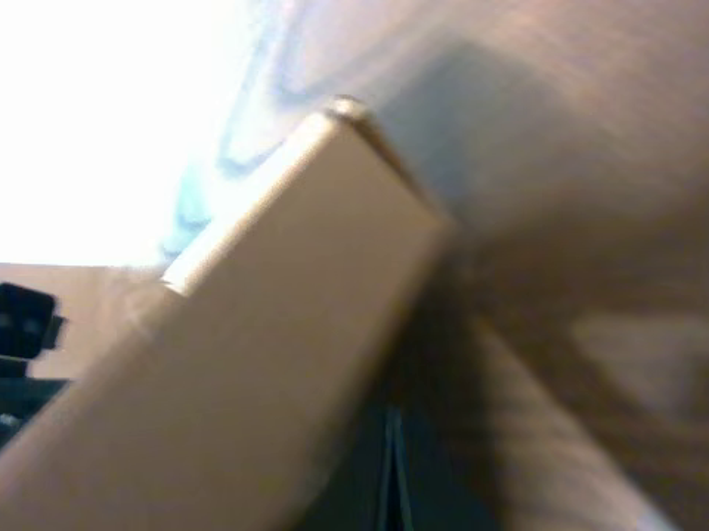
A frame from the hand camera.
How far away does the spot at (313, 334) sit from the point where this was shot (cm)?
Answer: 10.1 cm
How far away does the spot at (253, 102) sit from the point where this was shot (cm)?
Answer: 27.3 cm
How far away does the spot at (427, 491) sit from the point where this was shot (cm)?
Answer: 6.2 cm
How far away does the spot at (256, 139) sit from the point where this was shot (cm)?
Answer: 26.7 cm
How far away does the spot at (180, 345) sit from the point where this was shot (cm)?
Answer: 8.9 cm
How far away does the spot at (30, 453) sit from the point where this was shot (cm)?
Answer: 7.9 cm
